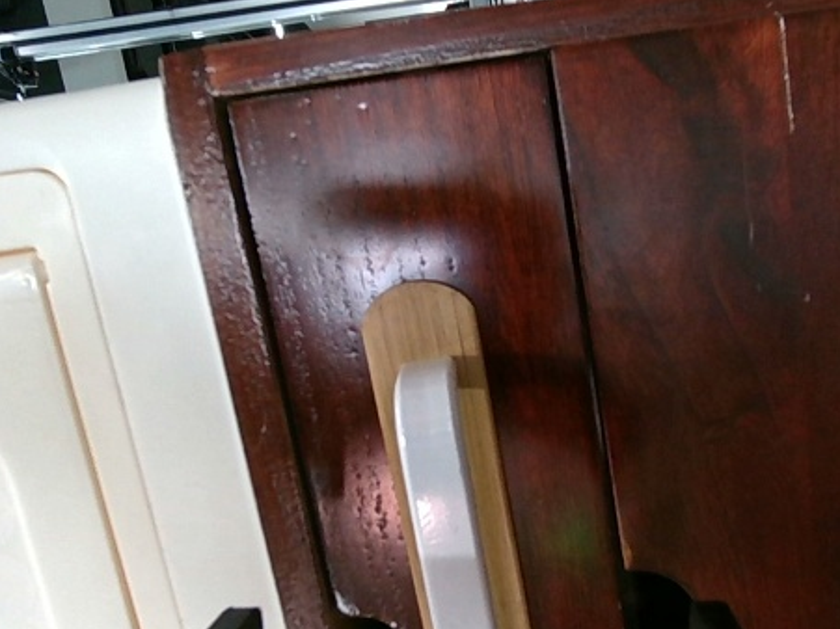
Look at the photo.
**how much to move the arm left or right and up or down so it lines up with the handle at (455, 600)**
0.004 metres left, then 0.006 metres down

